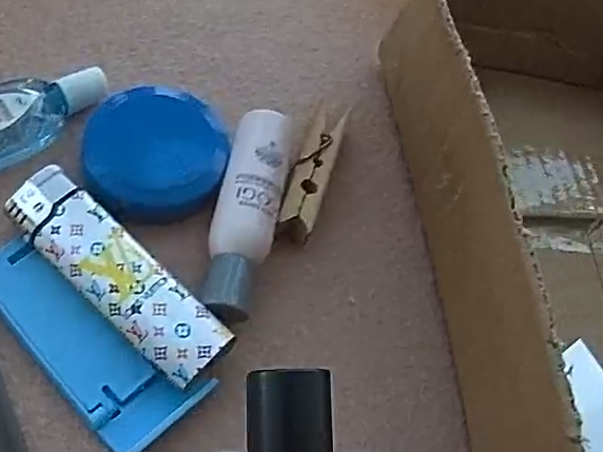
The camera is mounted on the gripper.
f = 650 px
**Question:** is a 44 mm opening between the fingers too small for the patterned lighter?
**Answer:** No.

**Question:** Hey, how would you shift the small white bottle seen at 248,208 so it ends up where the patterned lighter seen at 124,283 is? Use the camera's left/right, up/down and forward/back. (Unit: millimeters) No need to be exact.
**Answer:** Left: 34 mm, down: 23 mm, back: 14 mm.

